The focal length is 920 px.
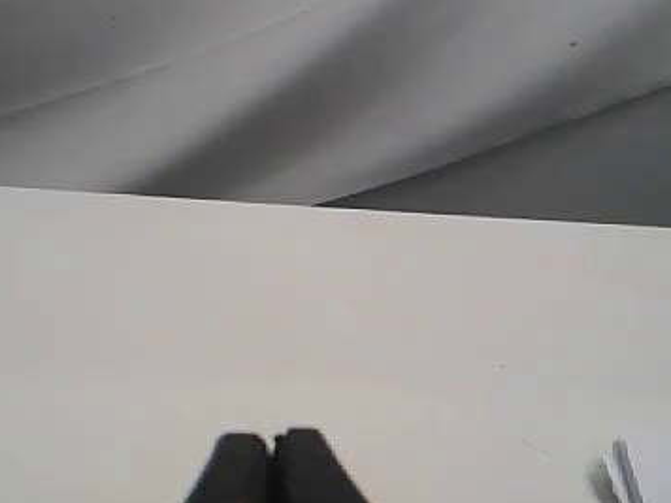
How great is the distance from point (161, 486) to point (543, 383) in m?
0.20

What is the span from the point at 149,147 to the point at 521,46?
32.6cm

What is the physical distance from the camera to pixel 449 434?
1.381 ft

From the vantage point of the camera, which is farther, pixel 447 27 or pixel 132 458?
pixel 447 27

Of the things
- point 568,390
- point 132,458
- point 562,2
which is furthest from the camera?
point 562,2

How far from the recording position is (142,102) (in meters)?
0.80

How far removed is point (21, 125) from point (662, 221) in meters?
0.58

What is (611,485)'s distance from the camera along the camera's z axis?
40.0 cm

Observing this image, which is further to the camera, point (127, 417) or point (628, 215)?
point (628, 215)

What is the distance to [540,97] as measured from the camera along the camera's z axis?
0.81m

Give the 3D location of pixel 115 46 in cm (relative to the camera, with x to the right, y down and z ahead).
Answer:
(-18.6, -17.4, 78.3)

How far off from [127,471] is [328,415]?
0.10 meters

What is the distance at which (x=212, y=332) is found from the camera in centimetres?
47.9

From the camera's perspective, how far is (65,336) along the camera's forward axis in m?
0.47

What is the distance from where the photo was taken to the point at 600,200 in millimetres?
855

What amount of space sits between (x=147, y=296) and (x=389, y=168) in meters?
0.37

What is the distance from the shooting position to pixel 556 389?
46.0 centimetres

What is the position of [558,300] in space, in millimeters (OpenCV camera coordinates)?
(127, 28, 542)

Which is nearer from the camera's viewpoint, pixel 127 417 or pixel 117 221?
pixel 127 417

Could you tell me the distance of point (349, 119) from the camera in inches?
31.71

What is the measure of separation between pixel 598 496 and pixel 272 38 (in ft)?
1.64

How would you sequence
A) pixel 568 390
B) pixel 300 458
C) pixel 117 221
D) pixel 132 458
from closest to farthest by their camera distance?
pixel 300 458 < pixel 132 458 < pixel 568 390 < pixel 117 221

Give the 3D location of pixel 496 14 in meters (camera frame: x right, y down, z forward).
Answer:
(0.129, -0.191, 0.774)
